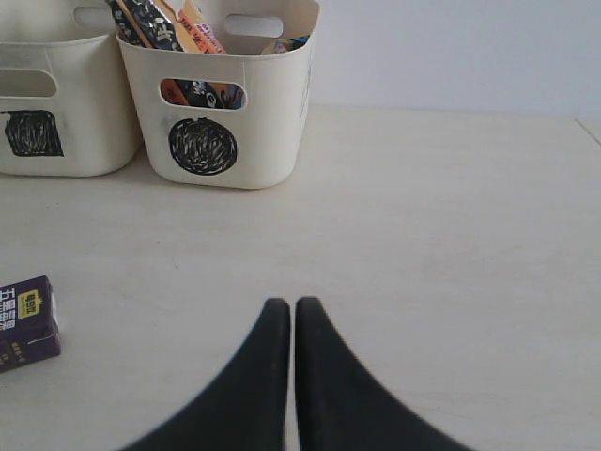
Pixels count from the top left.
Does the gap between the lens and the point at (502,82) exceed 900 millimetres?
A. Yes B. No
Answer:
B
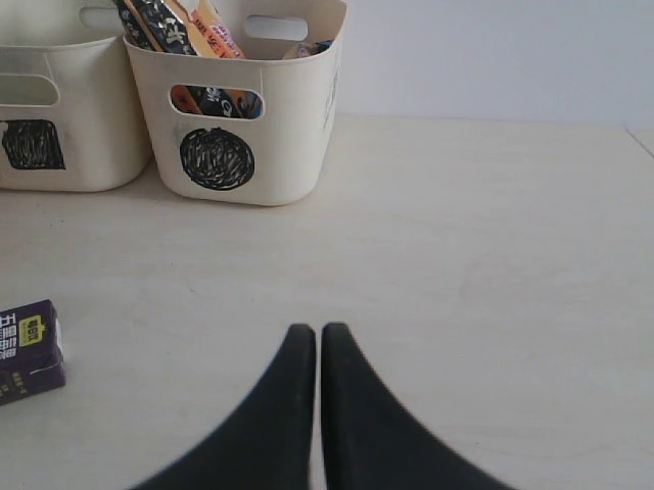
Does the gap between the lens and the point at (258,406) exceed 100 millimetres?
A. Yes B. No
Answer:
B
